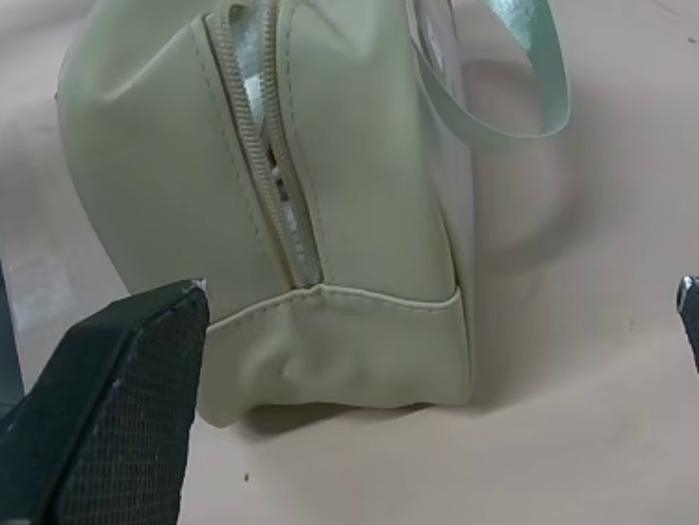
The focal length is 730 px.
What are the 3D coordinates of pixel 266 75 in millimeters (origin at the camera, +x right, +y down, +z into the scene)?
(-18, -42, 162)

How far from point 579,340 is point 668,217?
0.063 m

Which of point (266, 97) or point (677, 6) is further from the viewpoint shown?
point (677, 6)

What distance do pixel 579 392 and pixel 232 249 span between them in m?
0.111

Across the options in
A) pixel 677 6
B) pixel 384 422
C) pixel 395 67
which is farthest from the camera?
pixel 677 6

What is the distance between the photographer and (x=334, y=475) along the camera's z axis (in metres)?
0.219

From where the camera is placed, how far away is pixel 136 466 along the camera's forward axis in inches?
2.92

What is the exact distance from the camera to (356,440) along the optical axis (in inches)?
8.84

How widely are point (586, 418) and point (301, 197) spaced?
0.347 ft

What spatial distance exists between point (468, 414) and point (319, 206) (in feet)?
0.279

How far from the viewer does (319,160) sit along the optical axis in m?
0.172

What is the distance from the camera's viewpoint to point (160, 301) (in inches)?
3.49

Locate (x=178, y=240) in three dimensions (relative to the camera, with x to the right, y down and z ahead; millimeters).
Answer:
(-42, -6, 183)

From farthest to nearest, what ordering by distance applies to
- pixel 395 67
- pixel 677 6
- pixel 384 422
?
1. pixel 677 6
2. pixel 384 422
3. pixel 395 67

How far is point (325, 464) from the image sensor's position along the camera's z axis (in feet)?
0.727

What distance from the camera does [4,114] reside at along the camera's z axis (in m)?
0.431

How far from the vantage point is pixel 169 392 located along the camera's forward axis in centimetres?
8.5

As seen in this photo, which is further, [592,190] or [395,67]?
[592,190]

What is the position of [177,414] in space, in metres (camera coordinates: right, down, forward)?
(-0.020, 0.018, 0.088)

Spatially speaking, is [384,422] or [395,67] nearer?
[395,67]

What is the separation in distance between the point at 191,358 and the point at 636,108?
25.6 cm

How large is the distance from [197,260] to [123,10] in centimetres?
6.2

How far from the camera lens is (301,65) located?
0.162 metres
